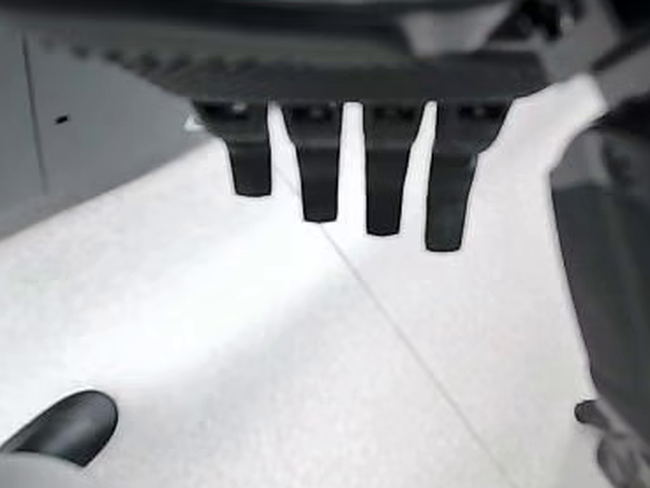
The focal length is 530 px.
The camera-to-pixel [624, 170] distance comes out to 6.5cm.
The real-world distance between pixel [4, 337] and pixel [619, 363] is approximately 57.7cm.
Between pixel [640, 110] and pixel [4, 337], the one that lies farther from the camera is pixel [4, 337].
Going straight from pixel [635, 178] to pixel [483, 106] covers 3.3cm.
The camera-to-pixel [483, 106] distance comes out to 9.2cm.
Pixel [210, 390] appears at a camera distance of 59.2cm.
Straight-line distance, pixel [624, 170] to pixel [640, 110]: 0.7cm.
